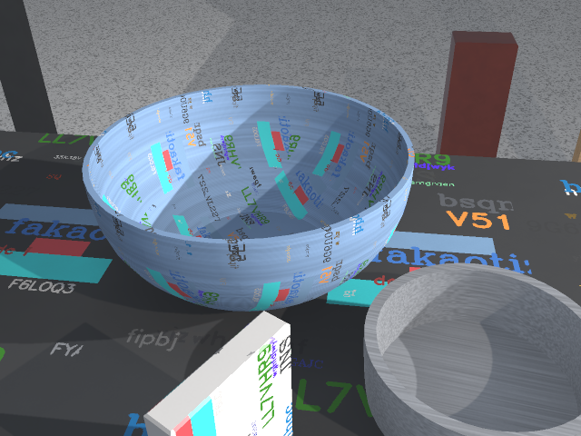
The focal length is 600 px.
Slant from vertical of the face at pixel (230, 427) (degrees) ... 0
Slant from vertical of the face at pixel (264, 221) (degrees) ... 90
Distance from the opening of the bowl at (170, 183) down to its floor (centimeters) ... 6.4
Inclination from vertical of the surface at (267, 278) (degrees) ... 8
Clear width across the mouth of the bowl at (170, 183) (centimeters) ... 15.0
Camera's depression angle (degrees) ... 34
